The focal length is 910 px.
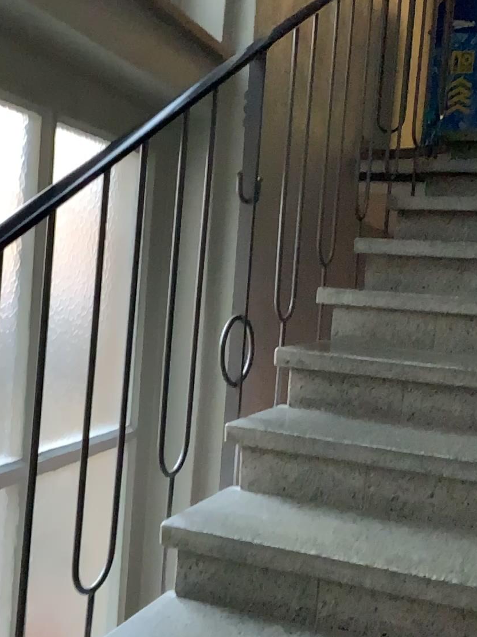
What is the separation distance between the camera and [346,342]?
258 cm

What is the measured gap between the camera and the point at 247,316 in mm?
2411

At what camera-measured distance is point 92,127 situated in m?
2.35

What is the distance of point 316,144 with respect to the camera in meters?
2.80

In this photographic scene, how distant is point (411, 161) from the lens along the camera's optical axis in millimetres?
3372

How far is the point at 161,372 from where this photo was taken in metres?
1.97

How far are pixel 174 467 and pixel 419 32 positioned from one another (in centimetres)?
235

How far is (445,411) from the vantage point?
2.27 meters

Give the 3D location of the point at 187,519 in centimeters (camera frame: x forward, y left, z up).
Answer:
(194, 11, -43)

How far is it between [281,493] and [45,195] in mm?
999

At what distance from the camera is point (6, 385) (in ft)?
5.96

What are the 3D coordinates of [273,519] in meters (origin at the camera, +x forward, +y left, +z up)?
(1.97, -0.08, -0.43)

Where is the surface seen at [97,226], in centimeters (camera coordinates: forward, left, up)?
(170, 26, 17)

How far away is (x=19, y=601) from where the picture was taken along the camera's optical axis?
4.94 ft

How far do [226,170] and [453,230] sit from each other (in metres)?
0.81

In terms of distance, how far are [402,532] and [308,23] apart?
1418mm
